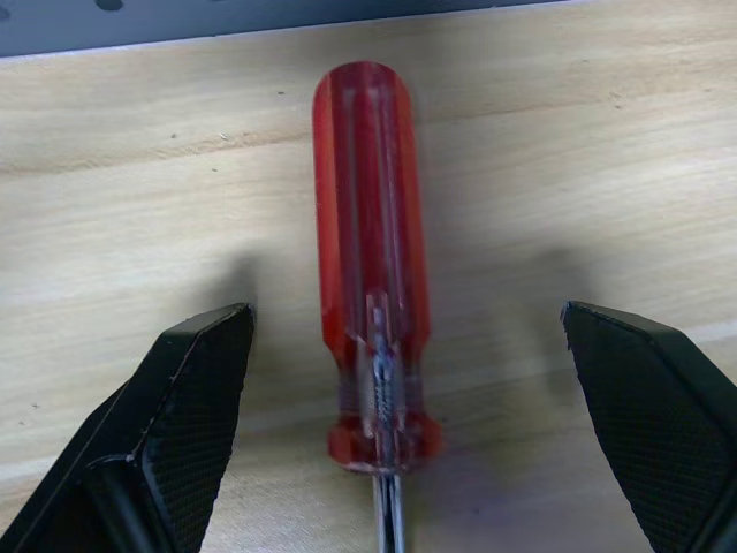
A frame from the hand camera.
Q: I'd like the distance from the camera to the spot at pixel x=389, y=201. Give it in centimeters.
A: 10.1
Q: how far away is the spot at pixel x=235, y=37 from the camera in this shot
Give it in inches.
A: 5.1
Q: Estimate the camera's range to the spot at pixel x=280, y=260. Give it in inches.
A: 4.5
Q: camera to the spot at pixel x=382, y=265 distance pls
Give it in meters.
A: 0.097
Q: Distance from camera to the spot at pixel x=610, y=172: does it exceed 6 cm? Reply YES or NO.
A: YES
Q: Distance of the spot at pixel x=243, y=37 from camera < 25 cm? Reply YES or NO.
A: YES
